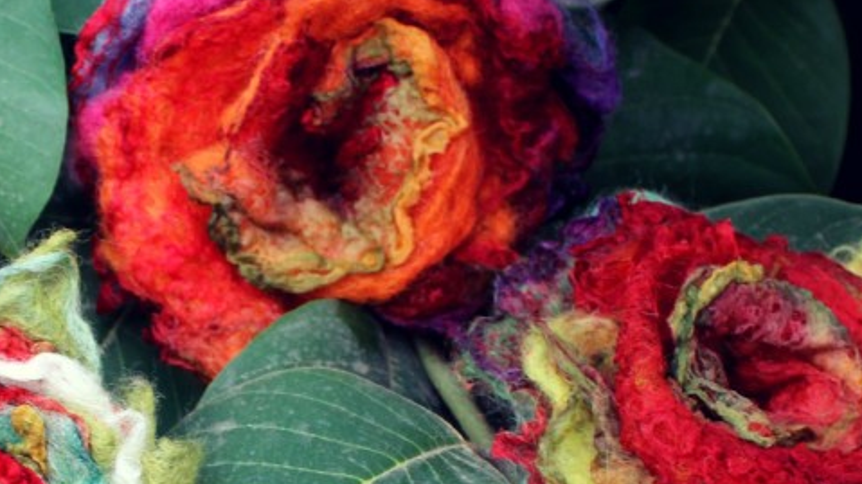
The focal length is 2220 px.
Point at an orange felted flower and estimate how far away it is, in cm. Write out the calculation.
Location: (328, 108)
Endpoints: (99, 198), (596, 31)
Apparent size = √((596 - 99)² + (198 - 31)²) = 524 px
Real size ≈ 9.4 cm
Depth = focal length × real size / apparent size = 2220 × 9.4 / 524 = 39.8 cm
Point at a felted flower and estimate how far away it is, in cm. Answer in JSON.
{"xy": [718, 394], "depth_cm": 37.6}
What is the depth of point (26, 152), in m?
0.377
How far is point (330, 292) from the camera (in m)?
0.404
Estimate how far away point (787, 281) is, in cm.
38.8
